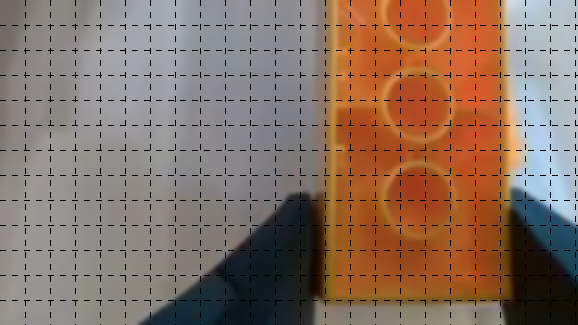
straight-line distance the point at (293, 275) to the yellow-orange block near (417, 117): 3.5 centimeters
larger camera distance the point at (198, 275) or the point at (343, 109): The point at (198, 275)
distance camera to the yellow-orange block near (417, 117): 9.4 centimeters
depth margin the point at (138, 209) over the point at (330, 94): 19.0 centimeters
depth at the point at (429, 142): 9.4 centimeters
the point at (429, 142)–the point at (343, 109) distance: 1.5 centimeters
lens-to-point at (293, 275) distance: 7.6 centimeters
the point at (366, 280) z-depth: 9.2 centimeters
